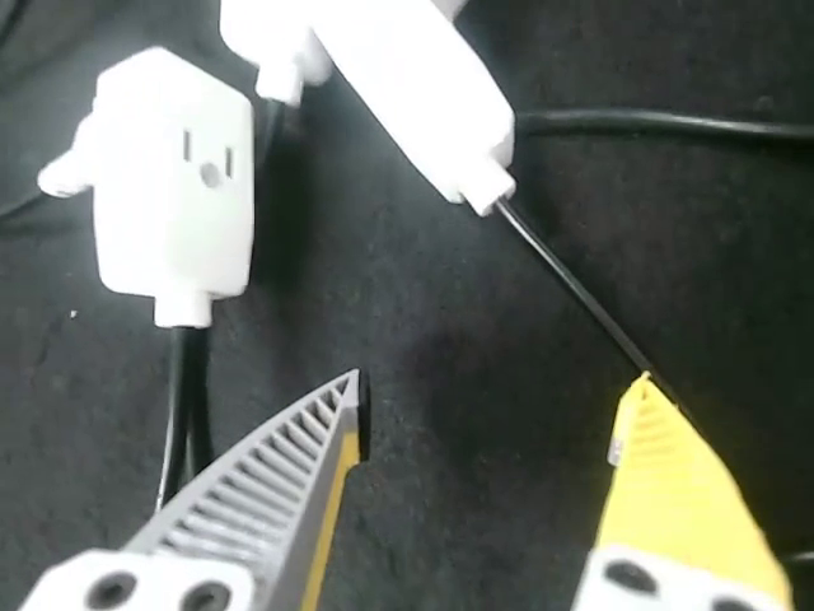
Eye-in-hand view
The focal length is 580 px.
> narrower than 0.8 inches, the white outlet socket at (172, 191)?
no
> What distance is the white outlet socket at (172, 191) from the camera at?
That's 11.8 centimetres.
